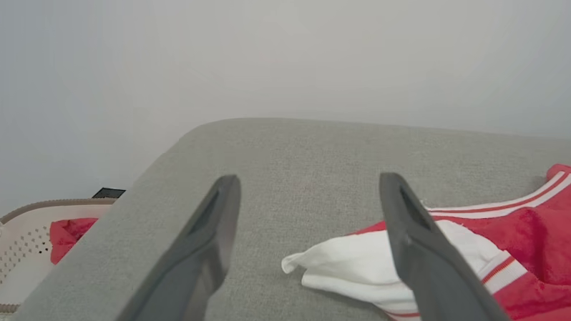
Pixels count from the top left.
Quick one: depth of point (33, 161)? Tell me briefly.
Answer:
Depth: 781 mm.
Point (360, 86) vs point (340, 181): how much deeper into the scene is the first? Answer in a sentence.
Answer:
Point (360, 86) is farther by 284 mm.
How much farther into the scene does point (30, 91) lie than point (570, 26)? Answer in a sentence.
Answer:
Point (30, 91) sits 243 mm further back.
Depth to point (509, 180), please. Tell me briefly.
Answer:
335 mm, roughly.
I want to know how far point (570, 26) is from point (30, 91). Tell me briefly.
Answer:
About 1050 mm apart.
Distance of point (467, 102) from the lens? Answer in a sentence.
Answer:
I'd say 626 mm.
